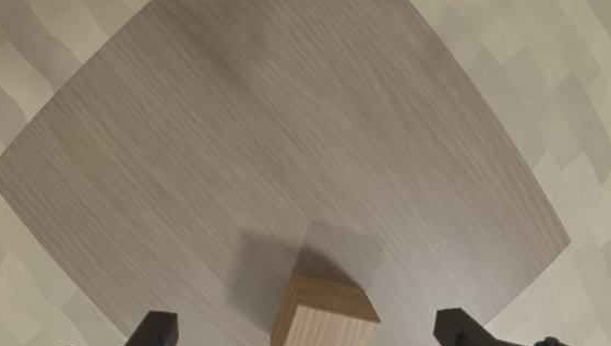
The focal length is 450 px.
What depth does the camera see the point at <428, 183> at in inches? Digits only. 10.0
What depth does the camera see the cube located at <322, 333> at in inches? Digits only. 8.4
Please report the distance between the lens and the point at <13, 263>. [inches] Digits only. 9.4
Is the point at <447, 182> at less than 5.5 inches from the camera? no
